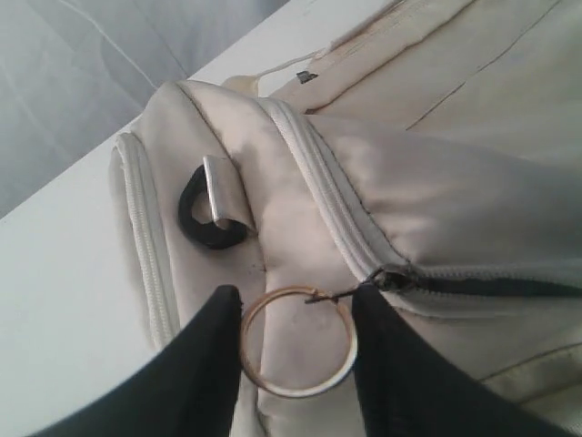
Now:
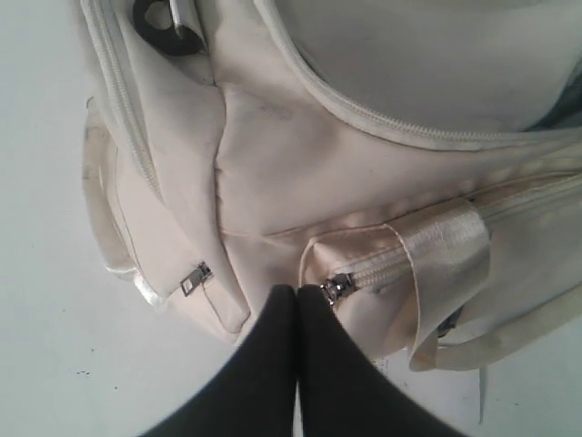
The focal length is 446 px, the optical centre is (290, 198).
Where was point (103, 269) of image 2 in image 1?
out of view
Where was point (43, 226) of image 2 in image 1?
hidden
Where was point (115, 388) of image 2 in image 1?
out of view
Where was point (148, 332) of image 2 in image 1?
out of view
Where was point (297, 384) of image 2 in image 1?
on the gripper
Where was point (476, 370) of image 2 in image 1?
out of view
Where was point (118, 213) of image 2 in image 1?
hidden
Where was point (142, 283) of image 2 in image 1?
out of view
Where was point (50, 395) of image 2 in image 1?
out of view
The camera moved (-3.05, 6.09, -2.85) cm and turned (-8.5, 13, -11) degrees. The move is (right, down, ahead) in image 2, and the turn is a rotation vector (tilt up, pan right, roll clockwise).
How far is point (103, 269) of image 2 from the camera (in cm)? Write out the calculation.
Same point in image 1: out of view, so can't triangulate
Depth ~ 37.1 cm
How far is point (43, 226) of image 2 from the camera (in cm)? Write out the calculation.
Same point in image 1: hidden, so can't triangulate
Depth ~ 38.9 cm
